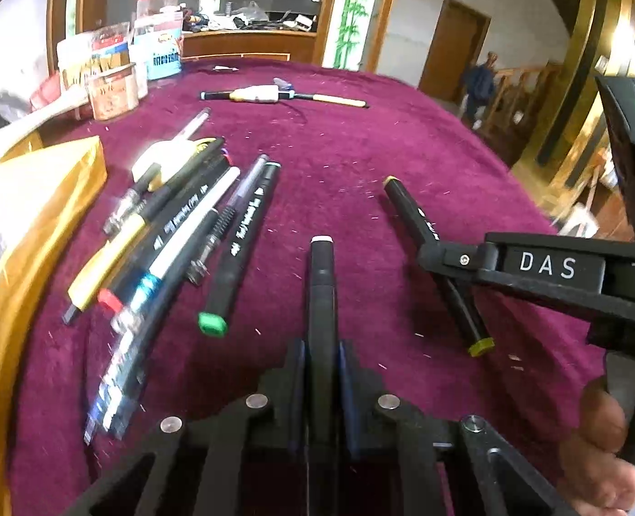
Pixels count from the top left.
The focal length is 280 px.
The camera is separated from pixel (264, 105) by 36cm.
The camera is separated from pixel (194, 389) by 11cm.
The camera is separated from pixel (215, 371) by 12cm.
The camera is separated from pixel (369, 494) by 9cm.
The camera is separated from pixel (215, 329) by 12cm.
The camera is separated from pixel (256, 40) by 91cm.
